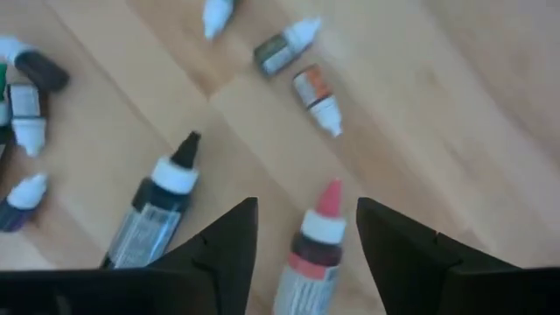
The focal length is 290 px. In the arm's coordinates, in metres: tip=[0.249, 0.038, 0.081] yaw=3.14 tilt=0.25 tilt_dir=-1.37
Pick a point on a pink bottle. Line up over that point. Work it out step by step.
Pink bottle: at (312, 249)
Going straight down, the gripper lands at: (302, 169)
Gap right in the image ≈ 0.006 m
Gap up in the image ≈ -0.046 m
Image right, in the arm's axes = (cos(yaw), sin(yaw)) = (cos(3.14), sin(3.14)) = (-1.000, 0.002)
Image up, in the arm's axes = (-sin(yaw), cos(yaw)) = (-0.002, -1.000)
Move = gap right × image right + gap up × image up = 0.006 × (-1.000, 0.002) + (-0.046) × (-0.002, -1.000) = (-0.006, 0.046) m
New position = tip + move = (0.249, 0.038) + (-0.006, 0.046) = (0.243, 0.084) m
Distance to move = √((-0.006)² + 0.046²) = 0.046 m
Lined up before the move (within 0.02 m)? 0.046 ≥ 0.02, so no
